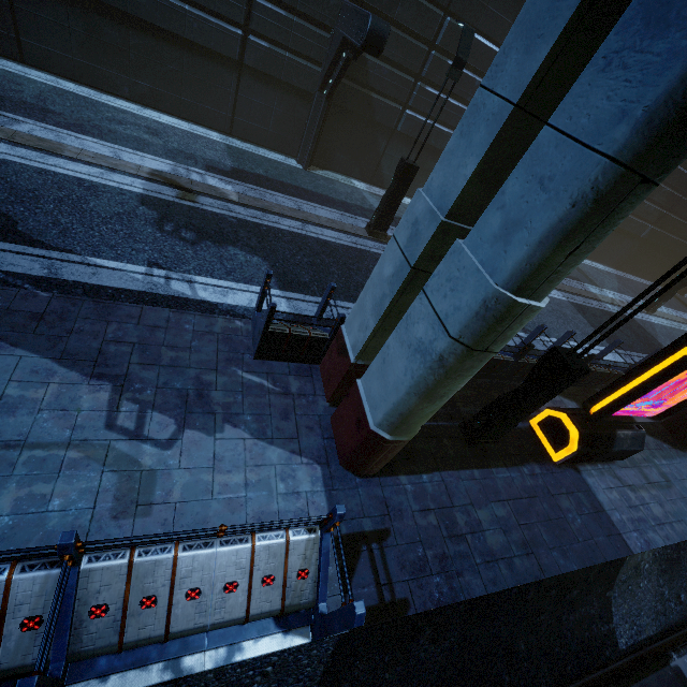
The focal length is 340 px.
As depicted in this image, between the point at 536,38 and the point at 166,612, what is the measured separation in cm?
605

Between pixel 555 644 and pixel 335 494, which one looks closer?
pixel 335 494

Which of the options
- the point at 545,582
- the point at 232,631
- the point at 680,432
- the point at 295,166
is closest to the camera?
the point at 232,631

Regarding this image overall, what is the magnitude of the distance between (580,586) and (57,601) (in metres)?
7.60

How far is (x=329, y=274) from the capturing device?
900 cm

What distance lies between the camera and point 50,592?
284cm

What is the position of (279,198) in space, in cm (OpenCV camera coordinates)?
(-203, -462, 1092)

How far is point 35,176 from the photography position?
7.19m

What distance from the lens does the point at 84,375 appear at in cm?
480

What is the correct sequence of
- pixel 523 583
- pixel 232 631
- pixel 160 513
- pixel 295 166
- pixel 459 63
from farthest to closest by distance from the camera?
pixel 295 166, pixel 459 63, pixel 523 583, pixel 160 513, pixel 232 631

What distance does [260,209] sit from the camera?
997 centimetres

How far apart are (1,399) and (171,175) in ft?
23.9

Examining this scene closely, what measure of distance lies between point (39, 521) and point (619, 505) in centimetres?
988

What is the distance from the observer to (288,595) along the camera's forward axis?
12.0ft

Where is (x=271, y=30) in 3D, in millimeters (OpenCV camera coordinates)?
(-2276, -9828, 10789)

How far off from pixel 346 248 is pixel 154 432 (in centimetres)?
748

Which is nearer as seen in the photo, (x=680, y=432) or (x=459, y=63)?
(x=459, y=63)

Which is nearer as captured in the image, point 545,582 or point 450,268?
point 450,268

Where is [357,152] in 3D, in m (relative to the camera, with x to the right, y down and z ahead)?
(0.60, -7.92, 14.27)

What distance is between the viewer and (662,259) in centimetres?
2367

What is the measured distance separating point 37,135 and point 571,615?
15083mm

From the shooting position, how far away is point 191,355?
18.6 ft

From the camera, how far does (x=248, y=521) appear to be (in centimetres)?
435
